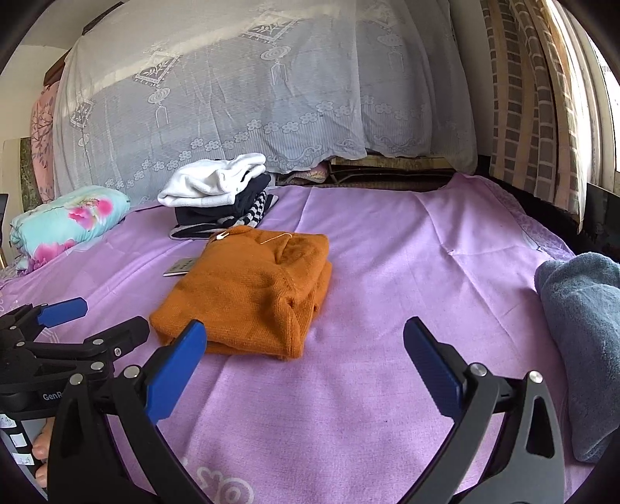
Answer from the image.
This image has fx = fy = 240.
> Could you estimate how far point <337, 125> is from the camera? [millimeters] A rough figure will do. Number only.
635
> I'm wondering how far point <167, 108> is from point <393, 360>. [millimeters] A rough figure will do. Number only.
959
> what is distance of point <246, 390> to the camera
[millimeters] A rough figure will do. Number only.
156
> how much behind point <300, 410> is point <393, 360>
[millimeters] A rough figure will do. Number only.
32
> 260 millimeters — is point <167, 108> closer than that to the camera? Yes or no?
No.
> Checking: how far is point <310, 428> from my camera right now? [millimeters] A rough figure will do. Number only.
126
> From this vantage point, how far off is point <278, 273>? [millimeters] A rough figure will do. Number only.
212
